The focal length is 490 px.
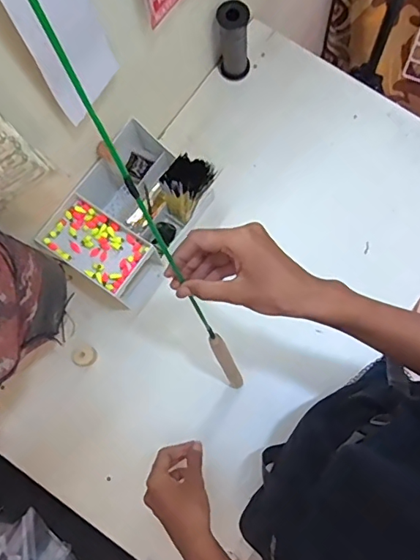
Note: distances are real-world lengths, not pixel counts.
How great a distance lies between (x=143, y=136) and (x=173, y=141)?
0.053m

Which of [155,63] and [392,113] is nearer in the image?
[155,63]

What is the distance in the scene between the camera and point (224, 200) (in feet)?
2.669

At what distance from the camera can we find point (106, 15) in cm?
61.1

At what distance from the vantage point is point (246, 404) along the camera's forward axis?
0.738 metres

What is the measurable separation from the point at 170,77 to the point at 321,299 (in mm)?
498

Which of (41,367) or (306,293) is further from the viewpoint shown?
(41,367)

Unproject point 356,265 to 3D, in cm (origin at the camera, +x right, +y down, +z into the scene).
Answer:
(23.5, -2.3, 78.3)

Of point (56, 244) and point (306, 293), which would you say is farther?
point (56, 244)

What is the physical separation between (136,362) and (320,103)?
518 mm

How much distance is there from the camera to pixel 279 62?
86.5 centimetres

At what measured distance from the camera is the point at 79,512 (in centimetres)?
69.9

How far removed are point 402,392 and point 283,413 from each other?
24.5 centimetres

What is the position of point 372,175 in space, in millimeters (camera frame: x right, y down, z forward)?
(256, -164, 783)

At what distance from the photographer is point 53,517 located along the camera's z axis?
2.279ft

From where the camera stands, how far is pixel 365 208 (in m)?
0.771

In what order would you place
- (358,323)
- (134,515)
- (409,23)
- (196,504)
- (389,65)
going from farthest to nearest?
(389,65) → (409,23) → (134,515) → (196,504) → (358,323)

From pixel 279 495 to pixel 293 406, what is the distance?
8.80 inches

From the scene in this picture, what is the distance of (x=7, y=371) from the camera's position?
470mm

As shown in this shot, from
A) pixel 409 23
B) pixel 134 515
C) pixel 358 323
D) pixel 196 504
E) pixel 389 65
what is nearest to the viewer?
pixel 358 323

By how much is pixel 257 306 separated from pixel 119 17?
413 millimetres

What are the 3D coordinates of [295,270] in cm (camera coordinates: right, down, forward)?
(7.8, -0.8, 44.8)

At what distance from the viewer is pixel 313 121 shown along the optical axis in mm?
834
